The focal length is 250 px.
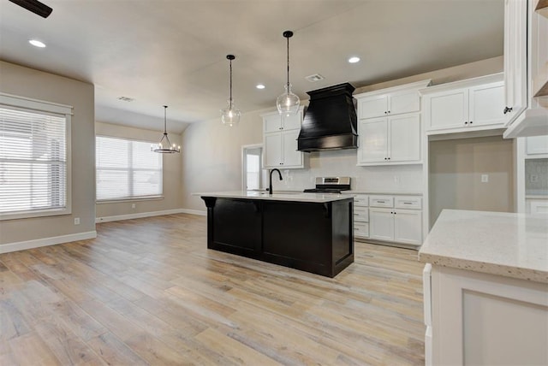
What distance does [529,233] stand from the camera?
1100 mm

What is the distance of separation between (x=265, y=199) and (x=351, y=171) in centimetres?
253

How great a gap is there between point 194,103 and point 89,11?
352cm

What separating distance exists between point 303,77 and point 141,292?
13.3 ft

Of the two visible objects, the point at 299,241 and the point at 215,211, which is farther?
the point at 215,211

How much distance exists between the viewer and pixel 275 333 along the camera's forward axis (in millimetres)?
1917

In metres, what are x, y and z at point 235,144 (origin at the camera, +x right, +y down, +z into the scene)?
(-1.10, -1.12, 7.31)

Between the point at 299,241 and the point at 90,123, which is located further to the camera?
the point at 90,123

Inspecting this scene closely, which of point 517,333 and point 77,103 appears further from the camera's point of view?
point 77,103

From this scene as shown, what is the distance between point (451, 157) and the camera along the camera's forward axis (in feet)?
13.8

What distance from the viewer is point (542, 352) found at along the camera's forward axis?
74 centimetres

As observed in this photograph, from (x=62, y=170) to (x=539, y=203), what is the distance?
729 centimetres

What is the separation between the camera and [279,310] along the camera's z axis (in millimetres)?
2230

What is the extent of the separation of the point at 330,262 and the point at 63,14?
4078 mm

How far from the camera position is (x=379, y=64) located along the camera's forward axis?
4043 millimetres

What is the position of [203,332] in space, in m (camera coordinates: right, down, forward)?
(-0.54, 1.13, 1.93)

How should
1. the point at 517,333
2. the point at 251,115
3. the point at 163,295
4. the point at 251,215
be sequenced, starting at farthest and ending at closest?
1. the point at 251,115
2. the point at 251,215
3. the point at 163,295
4. the point at 517,333

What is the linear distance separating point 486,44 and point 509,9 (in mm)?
2766

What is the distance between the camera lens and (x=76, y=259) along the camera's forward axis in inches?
144

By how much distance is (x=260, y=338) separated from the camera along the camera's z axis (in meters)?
1.86

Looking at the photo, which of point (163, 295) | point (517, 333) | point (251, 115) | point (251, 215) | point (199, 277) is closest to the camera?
point (517, 333)

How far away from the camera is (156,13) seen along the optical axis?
280 centimetres

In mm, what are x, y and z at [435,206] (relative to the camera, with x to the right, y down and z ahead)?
(2769, 404, 4359)
